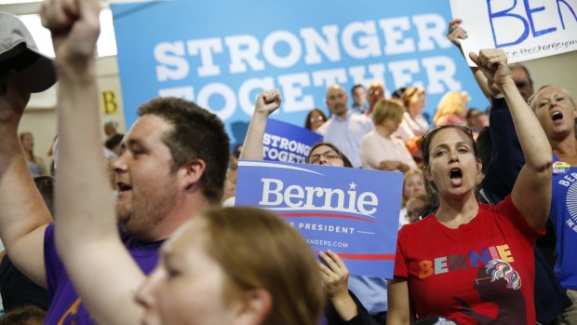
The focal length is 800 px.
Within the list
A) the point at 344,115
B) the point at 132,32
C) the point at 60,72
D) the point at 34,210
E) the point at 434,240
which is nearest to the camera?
the point at 60,72

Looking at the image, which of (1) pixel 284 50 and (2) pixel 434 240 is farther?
(1) pixel 284 50

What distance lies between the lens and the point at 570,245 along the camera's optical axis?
3746mm

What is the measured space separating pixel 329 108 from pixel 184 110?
274 inches

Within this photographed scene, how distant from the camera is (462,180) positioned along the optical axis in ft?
10.8

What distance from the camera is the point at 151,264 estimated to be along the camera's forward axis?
2.04 meters

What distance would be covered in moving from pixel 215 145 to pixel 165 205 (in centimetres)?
28

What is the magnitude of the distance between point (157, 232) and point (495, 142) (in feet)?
6.19

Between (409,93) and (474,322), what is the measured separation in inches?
300

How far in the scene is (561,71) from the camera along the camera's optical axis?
413 inches

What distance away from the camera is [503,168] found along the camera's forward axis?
141 inches

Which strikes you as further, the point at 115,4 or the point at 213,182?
the point at 115,4

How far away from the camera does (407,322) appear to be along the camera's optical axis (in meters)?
3.21

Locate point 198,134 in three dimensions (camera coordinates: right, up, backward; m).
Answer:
(-0.26, 0.08, -2.30)

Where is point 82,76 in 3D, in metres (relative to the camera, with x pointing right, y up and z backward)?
(-0.35, 0.14, -1.34)

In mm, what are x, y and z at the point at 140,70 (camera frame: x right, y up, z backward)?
(-2050, 1281, -11109)

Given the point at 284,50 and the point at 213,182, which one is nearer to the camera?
the point at 213,182

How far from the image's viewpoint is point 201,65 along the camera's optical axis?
1127cm

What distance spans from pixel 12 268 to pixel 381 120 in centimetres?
486

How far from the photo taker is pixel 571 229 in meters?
3.76

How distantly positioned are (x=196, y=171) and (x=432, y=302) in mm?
1285

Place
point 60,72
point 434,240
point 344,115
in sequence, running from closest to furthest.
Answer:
point 60,72 → point 434,240 → point 344,115

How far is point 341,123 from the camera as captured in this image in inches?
355
